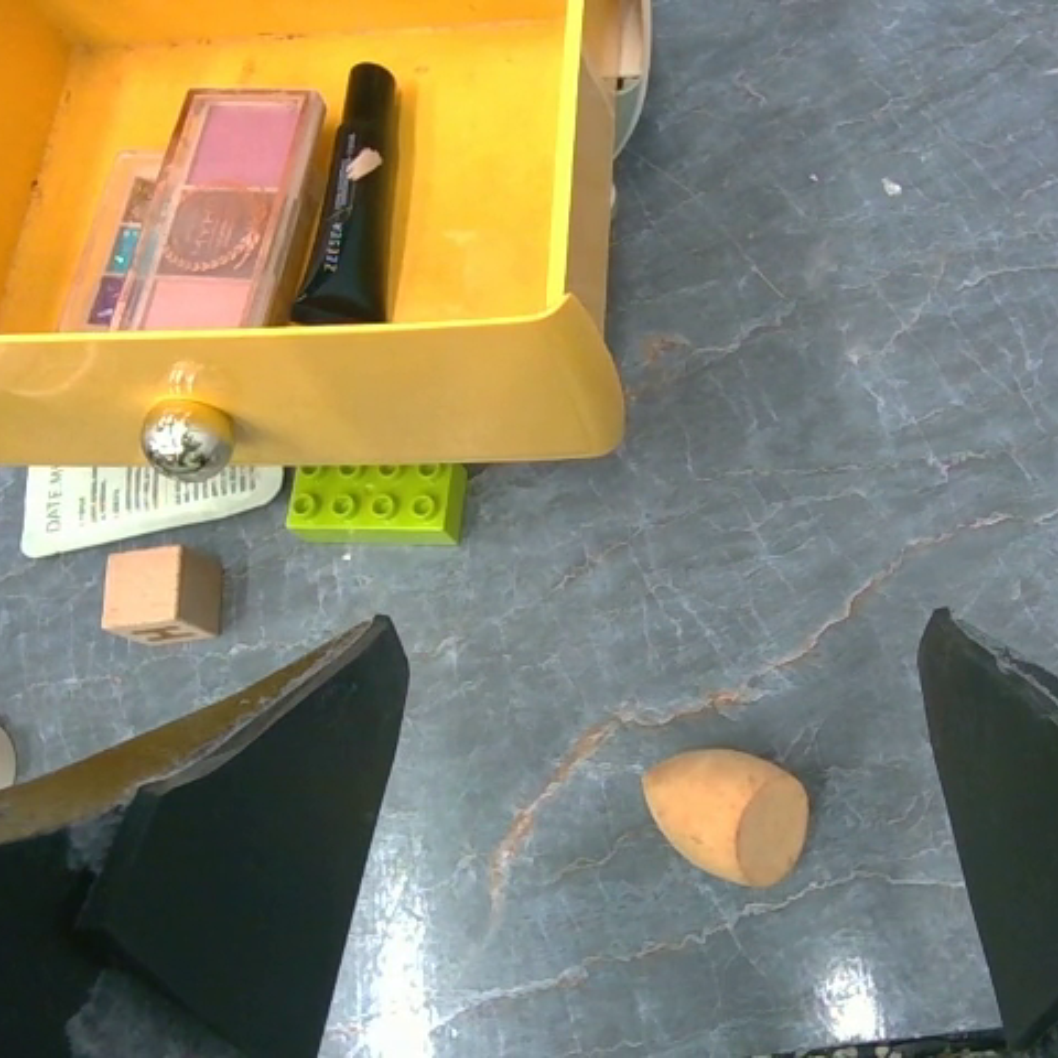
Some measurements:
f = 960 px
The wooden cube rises 3 cm from the table.
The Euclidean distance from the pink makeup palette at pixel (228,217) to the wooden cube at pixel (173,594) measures 14 cm.
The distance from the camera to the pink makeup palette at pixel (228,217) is 29 cm.
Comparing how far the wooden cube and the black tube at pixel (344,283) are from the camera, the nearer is the black tube.
